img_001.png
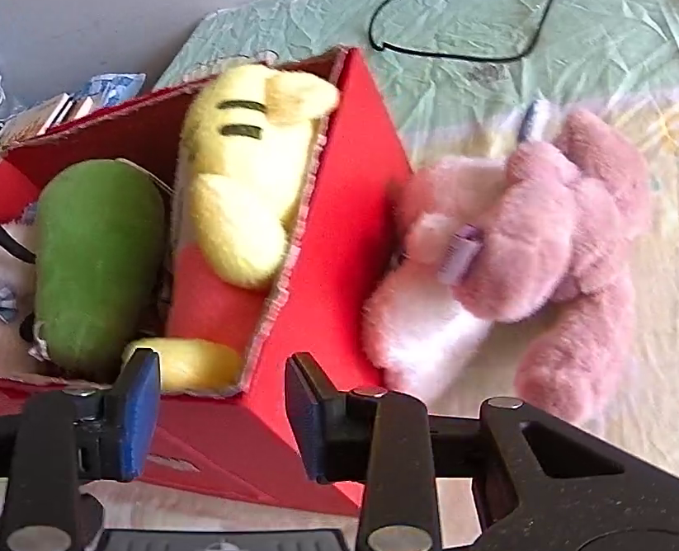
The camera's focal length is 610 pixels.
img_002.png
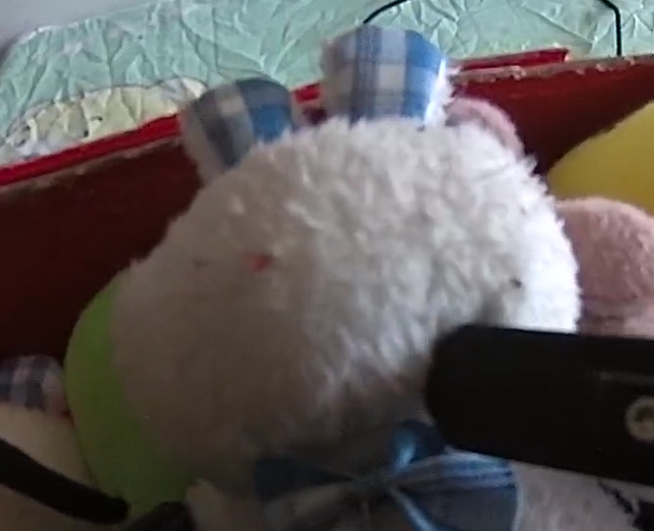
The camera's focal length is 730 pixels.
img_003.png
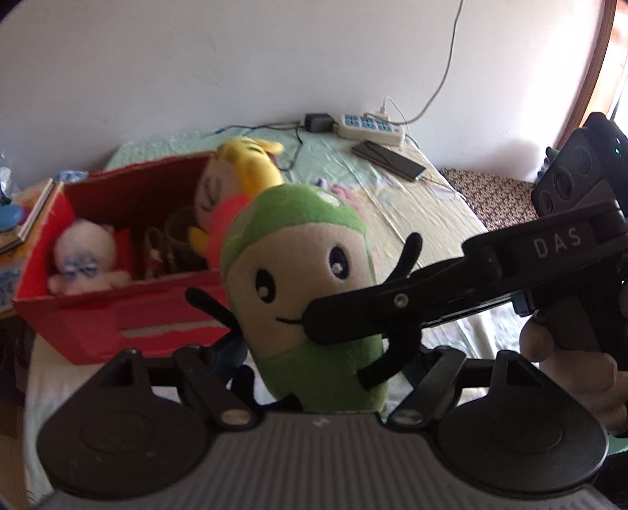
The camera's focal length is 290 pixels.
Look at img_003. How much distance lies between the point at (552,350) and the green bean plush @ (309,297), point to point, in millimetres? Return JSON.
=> {"result_mm": 121}
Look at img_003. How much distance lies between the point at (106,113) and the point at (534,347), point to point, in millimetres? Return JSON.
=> {"result_mm": 851}
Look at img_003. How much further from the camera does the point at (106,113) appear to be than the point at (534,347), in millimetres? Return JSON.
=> {"result_mm": 393}
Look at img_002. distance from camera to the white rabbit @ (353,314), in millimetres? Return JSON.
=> {"result_mm": 96}
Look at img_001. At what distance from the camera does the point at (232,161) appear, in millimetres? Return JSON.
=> {"result_mm": 225}
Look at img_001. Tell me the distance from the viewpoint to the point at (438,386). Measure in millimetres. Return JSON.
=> {"result_mm": 282}
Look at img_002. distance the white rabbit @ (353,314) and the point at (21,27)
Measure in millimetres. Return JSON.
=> {"result_mm": 574}
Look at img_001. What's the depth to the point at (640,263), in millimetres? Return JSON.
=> {"result_mm": 297}
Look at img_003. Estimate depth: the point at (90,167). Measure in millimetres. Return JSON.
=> {"result_mm": 579}
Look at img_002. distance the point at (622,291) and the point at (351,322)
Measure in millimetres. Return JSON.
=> {"result_mm": 67}
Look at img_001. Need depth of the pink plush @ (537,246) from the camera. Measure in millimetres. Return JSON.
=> {"result_mm": 210}
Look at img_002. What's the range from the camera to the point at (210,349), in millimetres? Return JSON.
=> {"result_mm": 104}
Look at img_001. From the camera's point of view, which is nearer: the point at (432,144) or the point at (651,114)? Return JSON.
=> {"result": "point at (651,114)"}
